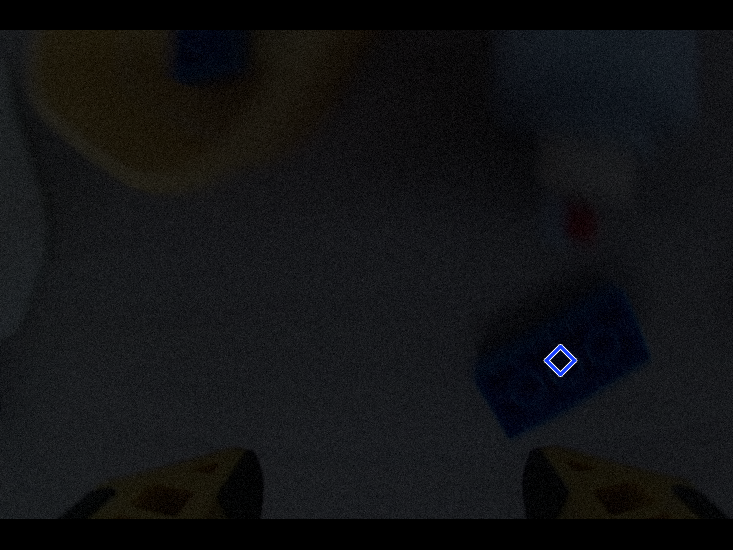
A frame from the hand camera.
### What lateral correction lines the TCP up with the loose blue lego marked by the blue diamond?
It's 0.056 metres right.

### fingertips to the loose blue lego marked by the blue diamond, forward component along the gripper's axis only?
0.058 metres forward.

